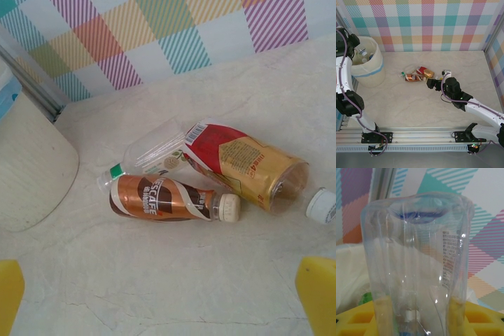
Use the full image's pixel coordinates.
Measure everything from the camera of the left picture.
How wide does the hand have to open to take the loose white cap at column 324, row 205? Roughly 0.025 m
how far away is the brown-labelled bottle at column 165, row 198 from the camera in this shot Roughly 0.329 m
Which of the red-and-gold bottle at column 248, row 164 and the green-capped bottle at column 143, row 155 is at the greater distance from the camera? The green-capped bottle
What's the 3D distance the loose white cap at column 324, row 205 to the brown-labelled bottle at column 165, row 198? Roughly 0.162 m
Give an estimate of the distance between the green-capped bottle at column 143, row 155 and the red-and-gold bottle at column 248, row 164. Roughly 0.156 m
